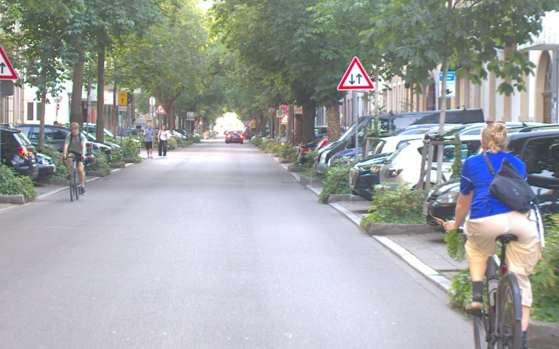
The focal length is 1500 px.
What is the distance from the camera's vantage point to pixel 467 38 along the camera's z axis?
76.9 ft

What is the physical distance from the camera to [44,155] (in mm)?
35749

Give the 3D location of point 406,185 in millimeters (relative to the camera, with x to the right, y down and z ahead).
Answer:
(2057, 171, 24367)

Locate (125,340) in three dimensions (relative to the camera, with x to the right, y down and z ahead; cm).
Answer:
(-114, 122, 1117)

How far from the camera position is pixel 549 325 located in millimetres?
9153

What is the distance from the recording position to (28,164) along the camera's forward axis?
116 ft

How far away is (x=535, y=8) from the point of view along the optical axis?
77.6ft

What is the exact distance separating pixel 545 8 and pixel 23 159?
52.0 ft

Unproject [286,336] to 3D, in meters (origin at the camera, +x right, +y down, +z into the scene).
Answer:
(0.05, 1.25, 11.66)

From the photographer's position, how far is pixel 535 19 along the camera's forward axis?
925 inches

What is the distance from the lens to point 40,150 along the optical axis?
35.6 meters

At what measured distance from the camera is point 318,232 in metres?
23.7

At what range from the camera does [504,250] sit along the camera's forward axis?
356 inches
